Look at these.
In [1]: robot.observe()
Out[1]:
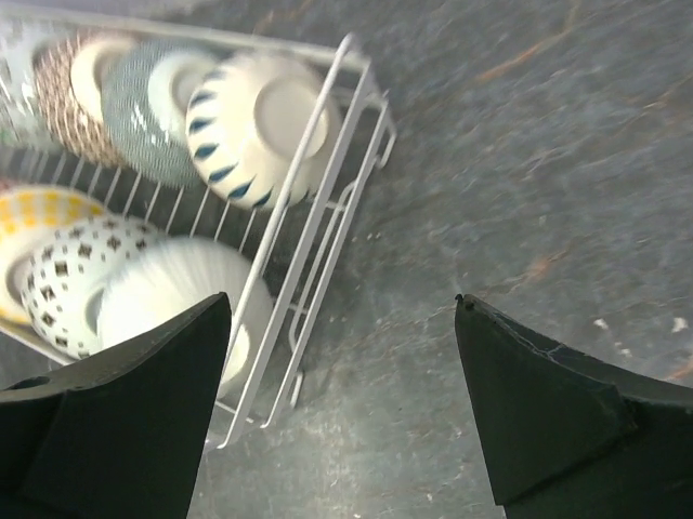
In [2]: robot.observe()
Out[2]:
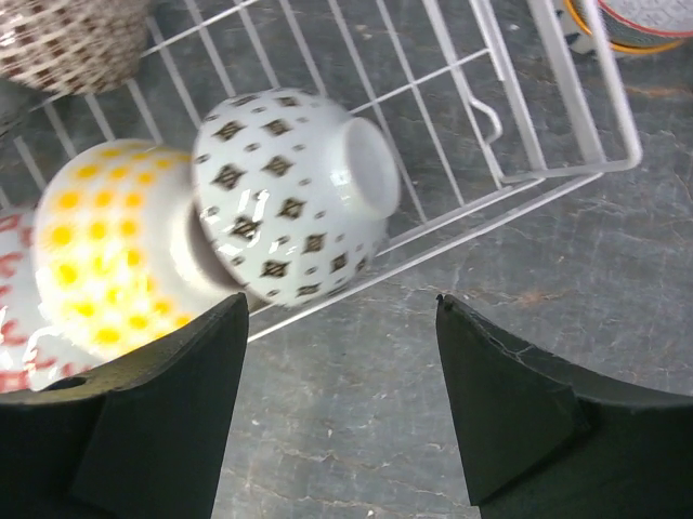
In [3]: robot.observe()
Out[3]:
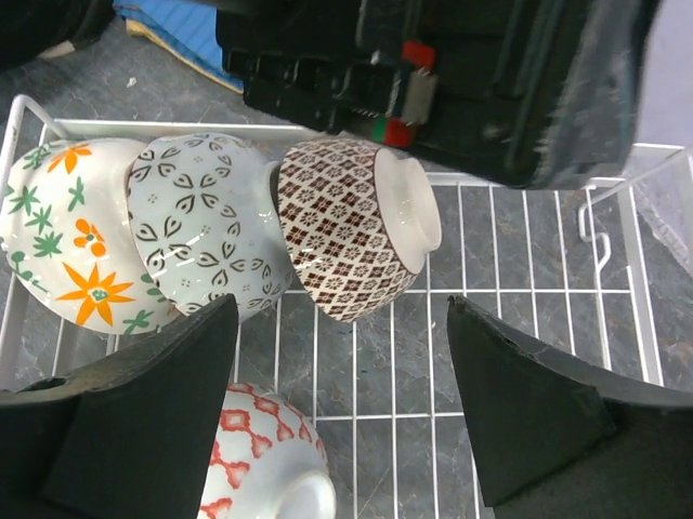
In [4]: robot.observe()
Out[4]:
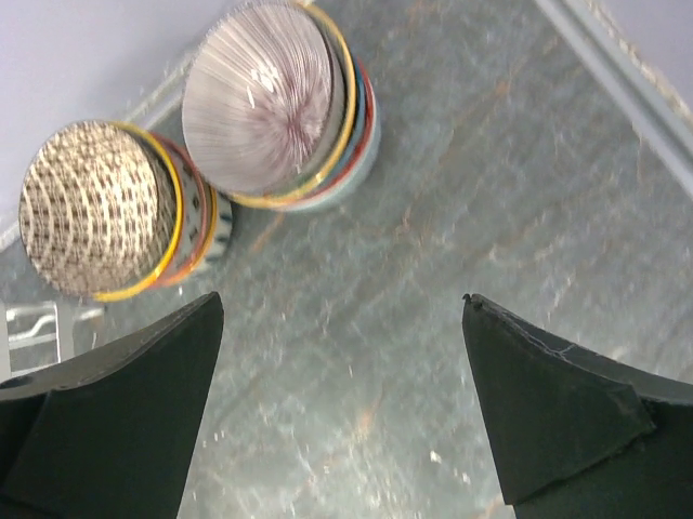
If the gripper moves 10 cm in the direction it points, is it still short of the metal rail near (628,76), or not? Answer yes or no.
Yes
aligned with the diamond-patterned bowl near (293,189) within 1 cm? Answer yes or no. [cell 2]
No
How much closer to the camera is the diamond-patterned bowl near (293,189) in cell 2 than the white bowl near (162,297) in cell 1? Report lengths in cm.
7.3 cm
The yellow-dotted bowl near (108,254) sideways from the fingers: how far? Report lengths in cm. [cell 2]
Left by 9.6 cm
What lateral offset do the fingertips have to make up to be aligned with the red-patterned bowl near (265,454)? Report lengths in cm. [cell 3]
Left by 3.5 cm
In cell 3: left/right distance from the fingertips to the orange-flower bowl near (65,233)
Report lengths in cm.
Left by 13.0 cm
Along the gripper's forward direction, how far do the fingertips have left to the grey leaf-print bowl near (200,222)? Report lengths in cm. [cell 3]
Around 5.8 cm
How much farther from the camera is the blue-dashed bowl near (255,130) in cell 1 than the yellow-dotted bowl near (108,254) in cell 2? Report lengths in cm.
8.7 cm
